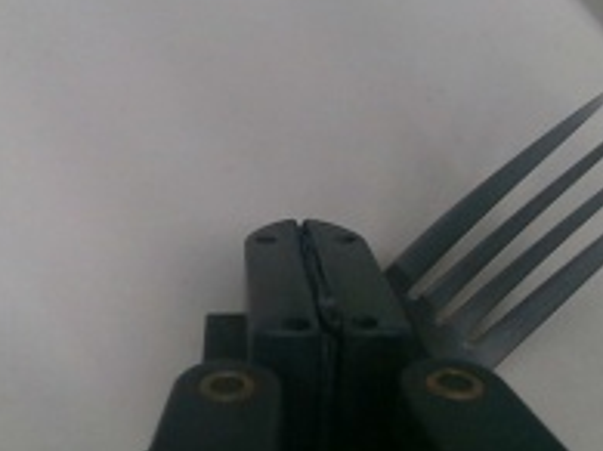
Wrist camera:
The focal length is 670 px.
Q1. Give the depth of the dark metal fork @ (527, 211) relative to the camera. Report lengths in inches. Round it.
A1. Roughly 5in.

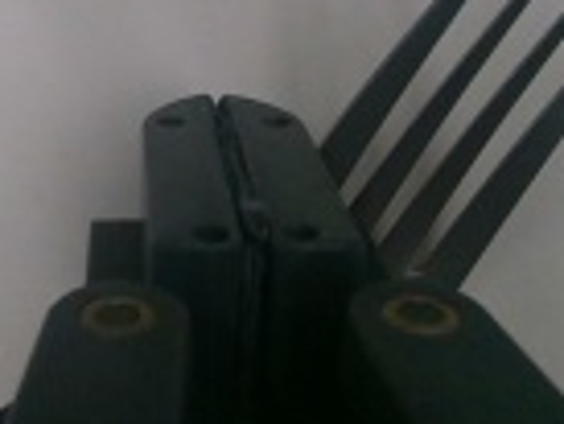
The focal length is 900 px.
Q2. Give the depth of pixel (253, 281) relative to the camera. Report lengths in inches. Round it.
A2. Roughly 3in.

